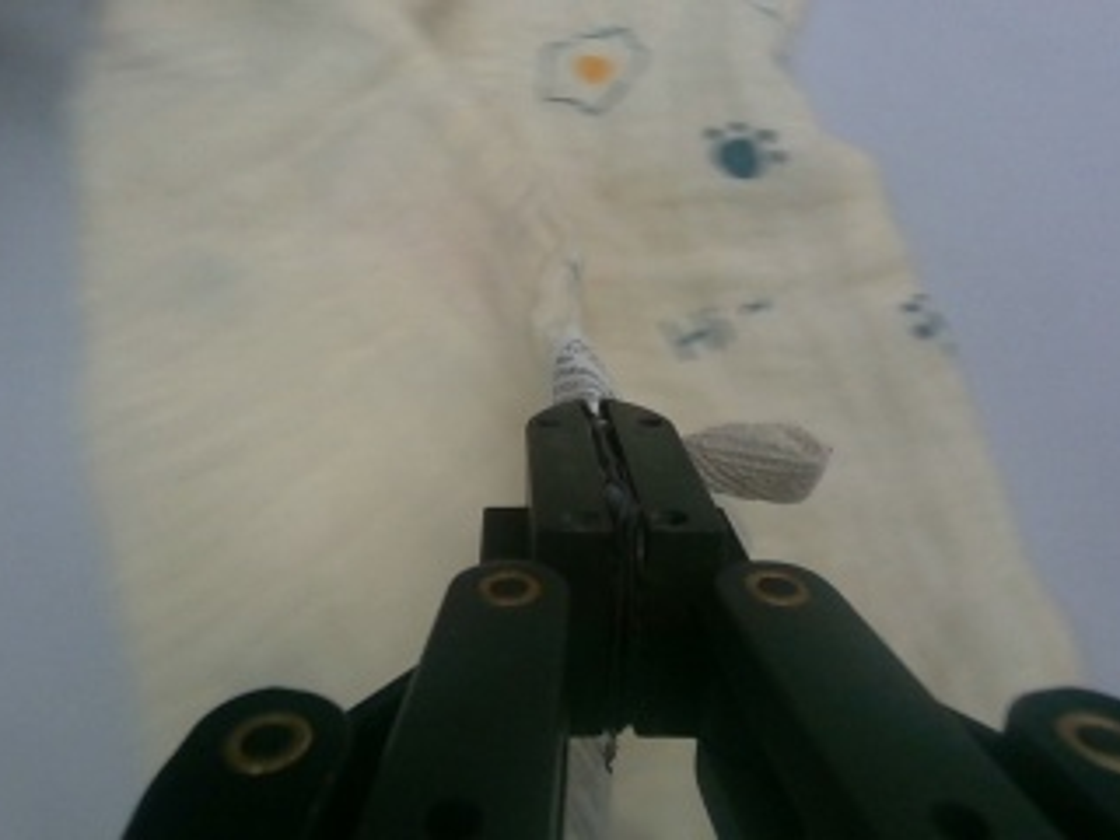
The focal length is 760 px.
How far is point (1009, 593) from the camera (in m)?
0.136
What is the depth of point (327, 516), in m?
0.154
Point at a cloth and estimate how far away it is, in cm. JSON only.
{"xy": [411, 187], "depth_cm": 18.4}
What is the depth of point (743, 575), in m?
0.072
